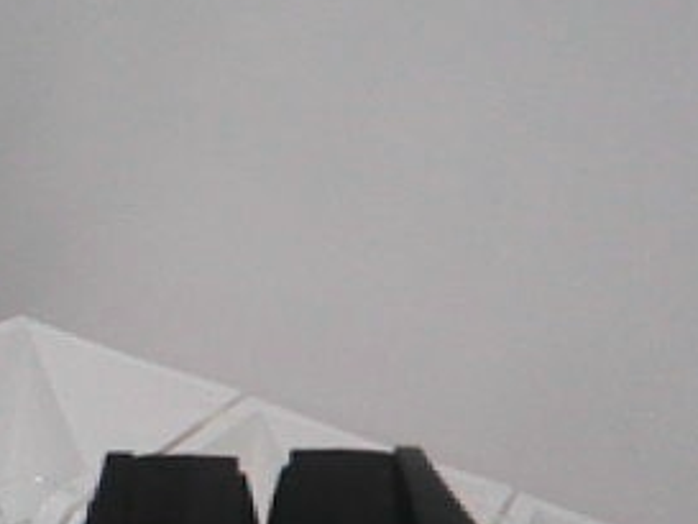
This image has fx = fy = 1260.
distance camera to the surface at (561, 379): 71 cm
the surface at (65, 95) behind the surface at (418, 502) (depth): 69 cm
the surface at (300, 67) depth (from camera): 74 cm
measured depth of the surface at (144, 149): 78 cm
